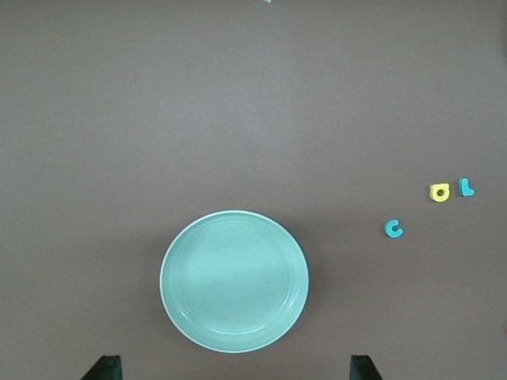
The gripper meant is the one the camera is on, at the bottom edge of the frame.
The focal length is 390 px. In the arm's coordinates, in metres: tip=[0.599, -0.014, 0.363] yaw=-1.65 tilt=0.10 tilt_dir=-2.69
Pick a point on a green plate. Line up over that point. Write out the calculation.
Green plate: pixel (234, 281)
Where the gripper would land: (241, 218)
Error right in the image ≈ -0.012 m
Error up in the image ≈ -0.088 m
Image right, in the arm's axes = (cos(yaw), sin(yaw)) = (cos(-1.65), sin(-1.65)) = (-0.079, -0.997)
Image up, in the arm's axes = (-sin(yaw), cos(yaw)) = (0.997, -0.079)
Move = error right × image right + error up × image up = -0.012 × (-0.079, -0.997) + (-0.088) × (0.997, -0.079) = (-0.087, 0.019) m
Goal = tip + move = (0.599, -0.014) + (-0.087, 0.019) = (0.512, 0.005) m
Distance to move = √((-0.087)² + 0.019²) = 0.089 m
Lined up already (within 0.02 m)? 0.089 ≥ 0.02, so no
